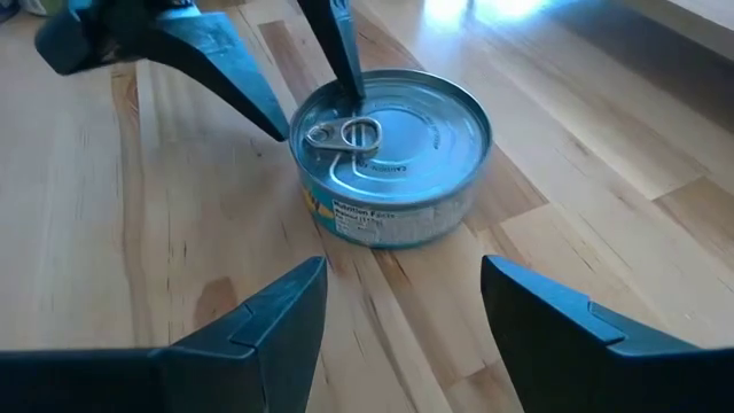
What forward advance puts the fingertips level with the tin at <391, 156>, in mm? 56 millimeters
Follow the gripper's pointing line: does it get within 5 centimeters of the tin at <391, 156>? yes
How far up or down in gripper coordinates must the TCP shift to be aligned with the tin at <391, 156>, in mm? 21 millimeters up
